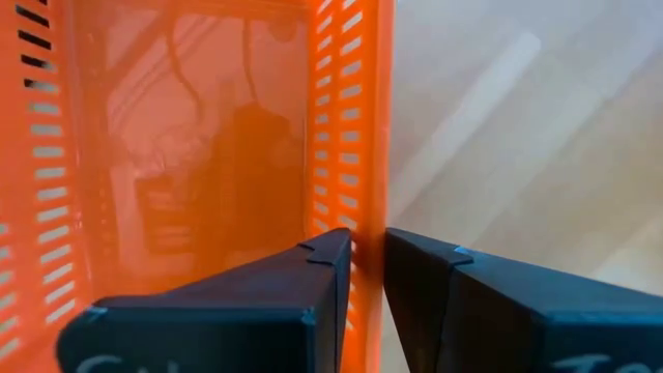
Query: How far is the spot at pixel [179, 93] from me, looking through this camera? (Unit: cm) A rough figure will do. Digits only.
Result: 14
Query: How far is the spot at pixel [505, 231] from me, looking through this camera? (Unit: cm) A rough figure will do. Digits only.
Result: 14
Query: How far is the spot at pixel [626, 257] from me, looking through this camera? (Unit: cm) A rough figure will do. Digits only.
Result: 14
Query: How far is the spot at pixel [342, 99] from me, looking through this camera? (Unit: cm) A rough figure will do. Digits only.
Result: 11
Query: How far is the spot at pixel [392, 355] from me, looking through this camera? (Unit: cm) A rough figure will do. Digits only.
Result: 15
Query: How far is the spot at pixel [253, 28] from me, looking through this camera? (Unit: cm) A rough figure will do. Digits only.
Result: 14
